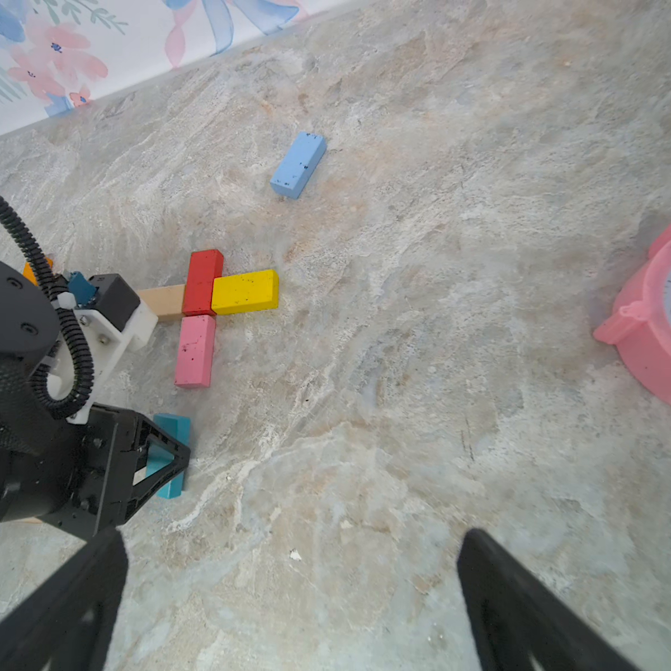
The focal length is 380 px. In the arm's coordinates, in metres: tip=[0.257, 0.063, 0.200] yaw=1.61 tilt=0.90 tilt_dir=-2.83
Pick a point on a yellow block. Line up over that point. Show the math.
Yellow block: pixel (245, 292)
Spot straight below the gripper: (383, 520)
Offset right in the image ≈ -0.109 m
Offset up in the image ≈ 0.174 m
Image right, in the arm's axes = (cos(yaw), sin(yaw)) = (cos(1.61), sin(1.61)) = (-0.039, 0.999)
Image up, in the arm's axes = (-sin(yaw), cos(yaw)) = (-0.999, -0.039)
Move = offset right * image right + offset up * image up = -0.109 * (-0.039, 0.999) + 0.174 * (-0.999, -0.039) = (-0.170, -0.116) m
Goal = tip + move = (0.257, 0.063) + (-0.170, -0.116) = (0.087, -0.053) m
Length of the move = sqrt((-0.170)^2 + (-0.116)^2) = 0.206 m
Already lined up (within 0.02 m)? 0.206 >= 0.02, so no
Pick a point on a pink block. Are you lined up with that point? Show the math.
Pink block: pixel (194, 350)
Spot straight below the gripper: (383, 520)
Offset right in the image ≈ -0.156 m
Offset up in the image ≈ 0.126 m
Image right, in the arm's axes = (cos(yaw), sin(yaw)) = (cos(1.61), sin(1.61)) = (-0.039, 0.999)
Image up, in the arm's axes = (-sin(yaw), cos(yaw)) = (-0.999, -0.039)
Move = offset right * image right + offset up * image up = -0.156 * (-0.039, 0.999) + 0.126 * (-0.999, -0.039) = (-0.120, -0.161) m
Goal = tip + move = (0.257, 0.063) + (-0.120, -0.161) = (0.137, -0.098) m
Length of the move = sqrt((-0.120)^2 + (-0.161)^2) = 0.201 m
Lined up (within 0.02 m)? 0.201 >= 0.02, so no
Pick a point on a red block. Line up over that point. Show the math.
Red block: pixel (203, 280)
Spot straight below the gripper: (383, 520)
Offset right in the image ≈ -0.155 m
Offset up in the image ≈ 0.192 m
Image right, in the arm's axes = (cos(yaw), sin(yaw)) = (cos(1.61), sin(1.61)) = (-0.039, 0.999)
Image up, in the arm's axes = (-sin(yaw), cos(yaw)) = (-0.999, -0.039)
Move = offset right * image right + offset up * image up = -0.155 * (-0.039, 0.999) + 0.192 * (-0.999, -0.039) = (-0.186, -0.162) m
Goal = tip + move = (0.257, 0.063) + (-0.186, -0.162) = (0.071, -0.099) m
Length of the move = sqrt((-0.186)^2 + (-0.162)^2) = 0.247 m
Already lined up (within 0.02 m)? 0.247 >= 0.02, so no
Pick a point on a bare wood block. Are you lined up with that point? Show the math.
Bare wood block: pixel (164, 300)
Spot straight below the gripper: (383, 520)
Offset right in the image ≈ -0.196 m
Offset up in the image ≈ 0.179 m
Image right, in the arm's axes = (cos(yaw), sin(yaw)) = (cos(1.61), sin(1.61)) = (-0.039, 0.999)
Image up, in the arm's axes = (-sin(yaw), cos(yaw)) = (-0.999, -0.039)
Move = offset right * image right + offset up * image up = -0.196 * (-0.039, 0.999) + 0.179 * (-0.999, -0.039) = (-0.171, -0.203) m
Goal = tip + move = (0.257, 0.063) + (-0.171, -0.203) = (0.086, -0.140) m
Length of the move = sqrt((-0.171)^2 + (-0.203)^2) = 0.265 m
Lined up (within 0.02 m)? 0.265 >= 0.02, so no
